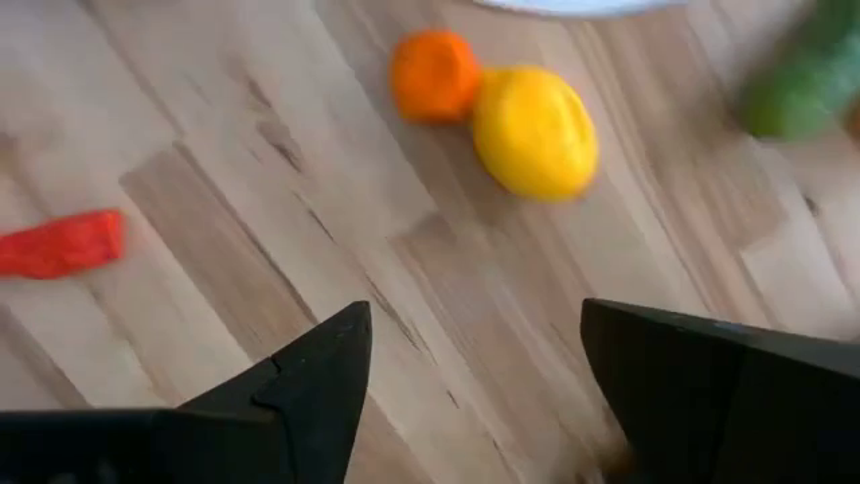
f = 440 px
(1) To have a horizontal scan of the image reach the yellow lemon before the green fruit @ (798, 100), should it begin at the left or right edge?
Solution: left
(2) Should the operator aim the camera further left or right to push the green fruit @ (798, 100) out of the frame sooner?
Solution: left
